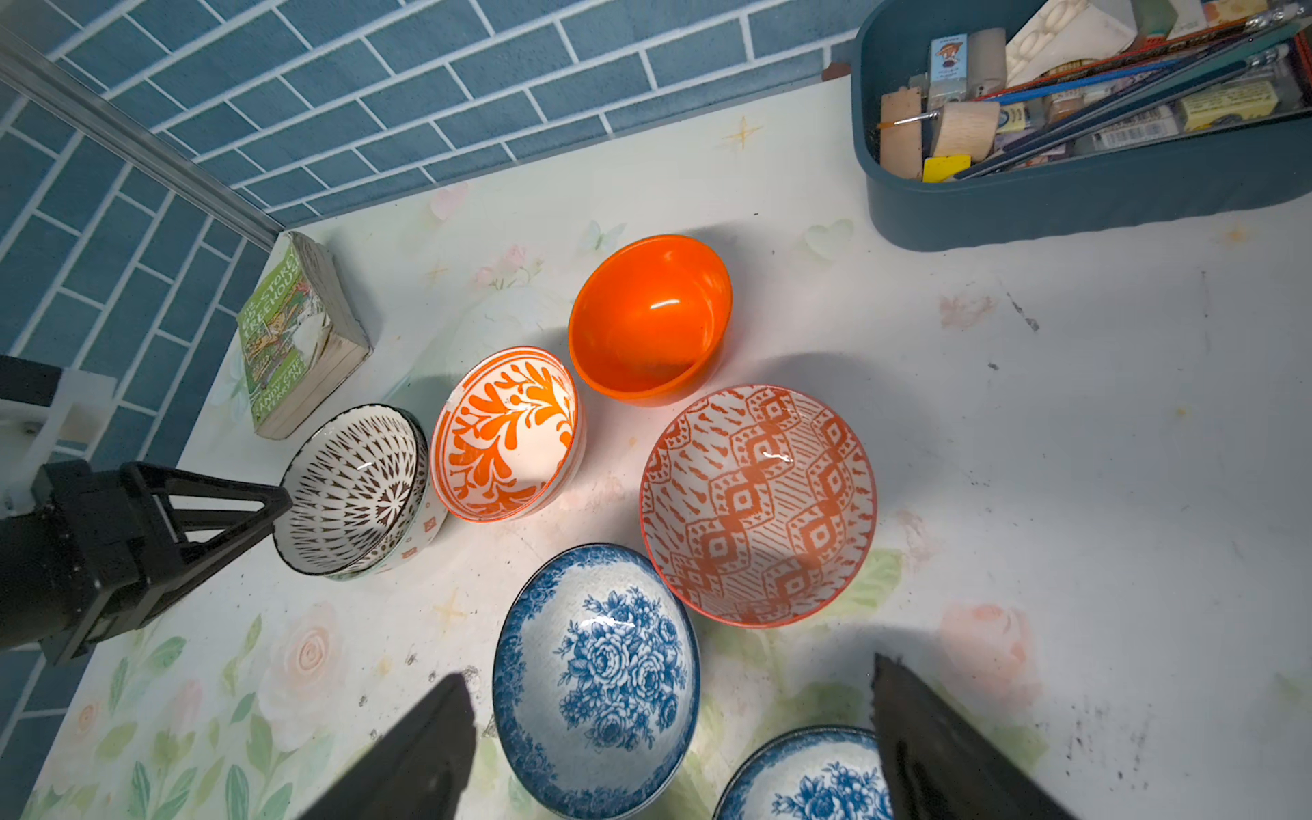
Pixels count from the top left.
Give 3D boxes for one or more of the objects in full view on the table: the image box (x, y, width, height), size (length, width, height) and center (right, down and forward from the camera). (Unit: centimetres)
red patterned bowl: [641, 385, 236, 242], [11.5, 11.4, 5.5], [5.8, 5.1, 25.8] cm
orange bowl: [568, 235, 165, 170], [11.1, 10.2, 5.6], [0.1, -4.8, 32.4] cm
orange leaf-patterned bowl: [430, 346, 155, 177], [10.6, 9.6, 5.9], [-9.5, 2.2, 33.1] cm

